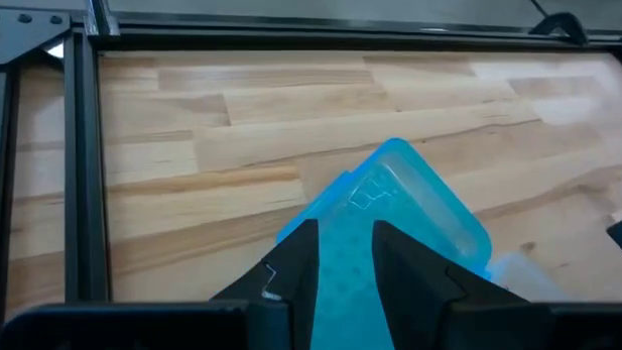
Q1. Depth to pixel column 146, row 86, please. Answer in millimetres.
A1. Estimated at 313 millimetres.

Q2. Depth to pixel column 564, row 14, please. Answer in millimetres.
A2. Estimated at 595 millimetres.

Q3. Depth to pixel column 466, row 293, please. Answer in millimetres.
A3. Estimated at 60 millimetres.

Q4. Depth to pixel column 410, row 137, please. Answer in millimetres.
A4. Estimated at 369 millimetres.

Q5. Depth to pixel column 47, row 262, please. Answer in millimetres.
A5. Estimated at 227 millimetres.

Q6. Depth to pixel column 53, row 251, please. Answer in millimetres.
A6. Estimated at 231 millimetres.

